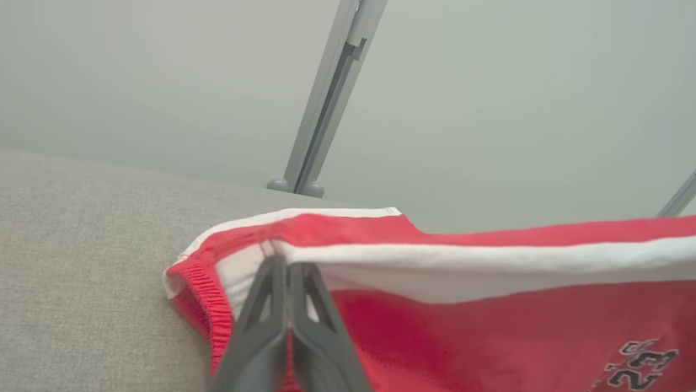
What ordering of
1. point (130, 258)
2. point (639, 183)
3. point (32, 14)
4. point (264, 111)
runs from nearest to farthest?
point (130, 258)
point (32, 14)
point (264, 111)
point (639, 183)

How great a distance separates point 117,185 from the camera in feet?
1.046

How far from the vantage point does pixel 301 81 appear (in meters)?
0.671

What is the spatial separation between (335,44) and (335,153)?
7.36 inches

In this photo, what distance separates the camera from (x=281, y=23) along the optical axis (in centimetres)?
61.7

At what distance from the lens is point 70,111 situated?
56.0 centimetres

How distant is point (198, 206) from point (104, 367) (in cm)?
17.6

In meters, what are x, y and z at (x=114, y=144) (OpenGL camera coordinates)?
(-0.359, 0.081, -0.606)

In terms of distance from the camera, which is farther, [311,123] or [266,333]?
[311,123]

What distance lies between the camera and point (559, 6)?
0.764 meters

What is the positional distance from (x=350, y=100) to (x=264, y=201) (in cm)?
38.8

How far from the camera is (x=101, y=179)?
1.053ft

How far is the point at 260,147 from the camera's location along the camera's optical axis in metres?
0.700

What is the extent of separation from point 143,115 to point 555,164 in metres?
0.826

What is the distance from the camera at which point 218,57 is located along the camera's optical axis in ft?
1.986

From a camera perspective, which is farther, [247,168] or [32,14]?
[247,168]

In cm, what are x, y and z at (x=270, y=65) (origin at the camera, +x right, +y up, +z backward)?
(-11.9, 19.8, -64.0)

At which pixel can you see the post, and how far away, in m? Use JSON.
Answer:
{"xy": [337, 69], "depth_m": 0.694}

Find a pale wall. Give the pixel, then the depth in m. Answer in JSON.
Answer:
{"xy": [8, 17], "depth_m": 0.484}

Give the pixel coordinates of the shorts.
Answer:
[514,322]
